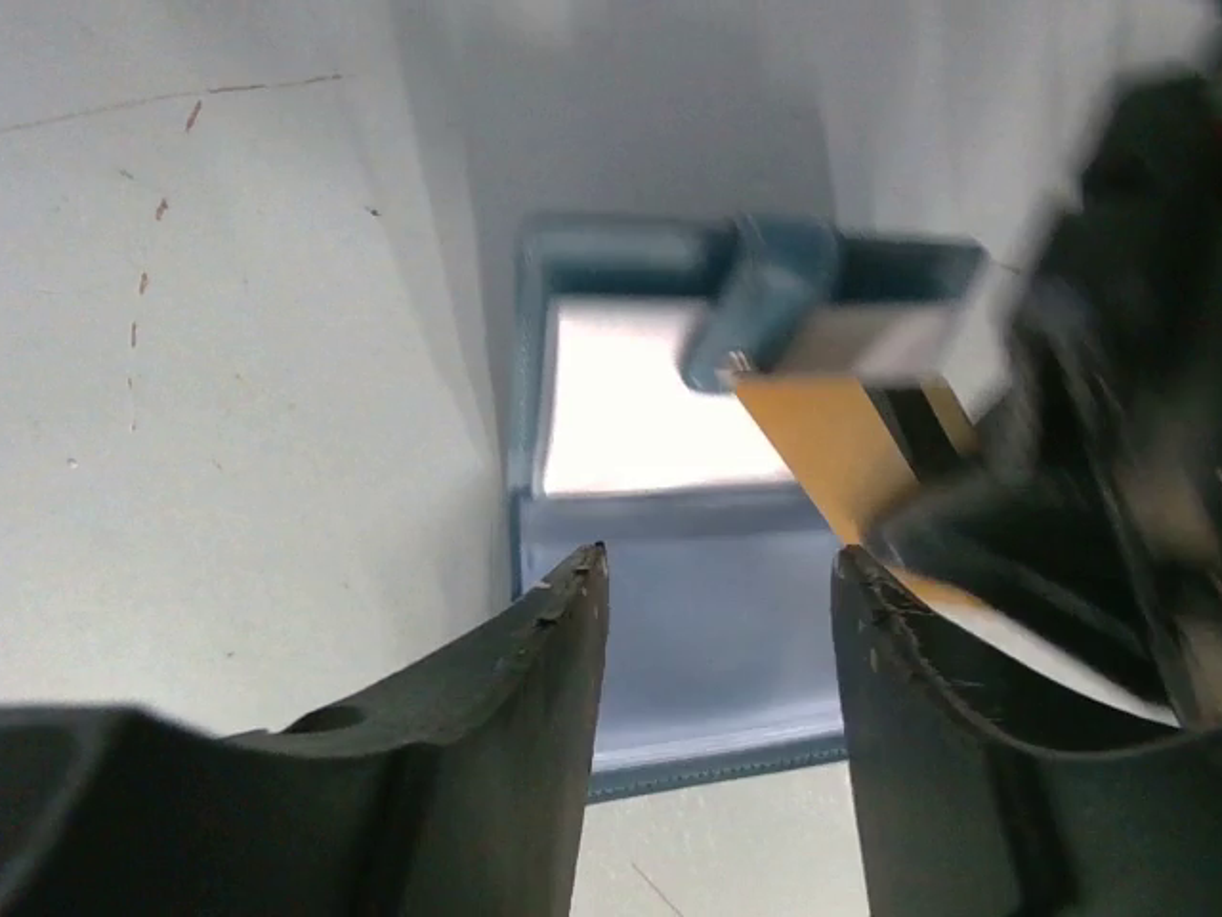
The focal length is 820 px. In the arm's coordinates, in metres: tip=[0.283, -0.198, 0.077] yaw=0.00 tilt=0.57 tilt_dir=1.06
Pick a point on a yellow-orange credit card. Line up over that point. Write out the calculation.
Yellow-orange credit card: pixel (833, 436)
Spot straight below the gripper: (642, 445)
Offset right in the image ~ 0.033 m
Offset up in the image ~ 0.013 m
Image right, in the arm's axes = (cos(yaw), sin(yaw)) = (cos(0.00), sin(0.00)) = (1.000, 0.000)
Image up, in the arm's axes = (-sin(yaw), cos(yaw)) = (0.000, 1.000)
Move = offset right * image right + offset up * image up = 0.033 * (1.000, 0.000) + 0.013 * (0.000, 1.000) = (0.033, 0.013) m
New position = tip + move = (0.283, -0.198) + (0.033, 0.013) = (0.316, -0.185) m
Distance to move = sqrt(0.033**2 + 0.013**2) = 0.035 m
Lined up to begin with (within 0.02 m)? 0.035 >= 0.02, so no
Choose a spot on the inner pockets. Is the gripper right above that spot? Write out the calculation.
Inner pockets: pixel (694, 619)
Spot straight below the gripper: (642, 445)
Offset right in the image ~ 0.012 m
Offset up in the image ~ -0.051 m
Image right, in the arm's axes = (cos(yaw), sin(yaw)) = (cos(0.00), sin(0.00)) = (1.000, 0.000)
Image up, in the arm's axes = (-sin(yaw), cos(yaw)) = (0.000, 1.000)
Move = offset right * image right + offset up * image up = 0.012 * (1.000, 0.000) + (-0.051) * (0.000, 1.000) = (0.012, -0.051) m
New position = tip + move = (0.283, -0.198) + (0.012, -0.051) = (0.295, -0.249) m
Distance to move = sqrt(0.012**2 + (-0.051)**2) = 0.052 m
Lined up (within 0.02 m)? 0.052 >= 0.02, so no
